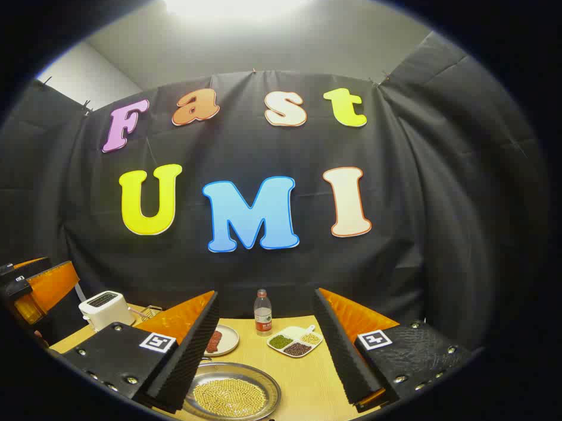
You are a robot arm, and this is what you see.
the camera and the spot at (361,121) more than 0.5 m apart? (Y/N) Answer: Y
